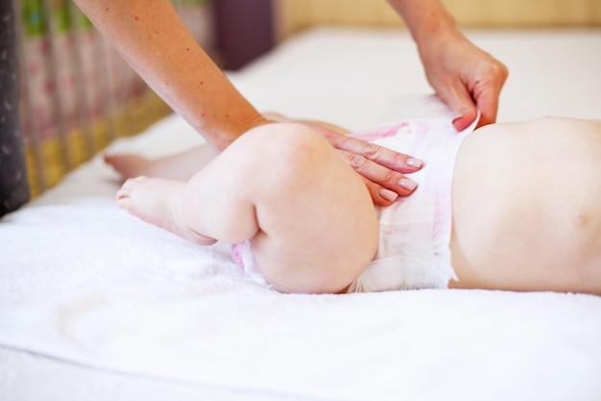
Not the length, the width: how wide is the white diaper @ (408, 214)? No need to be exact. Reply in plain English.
190 mm wide.
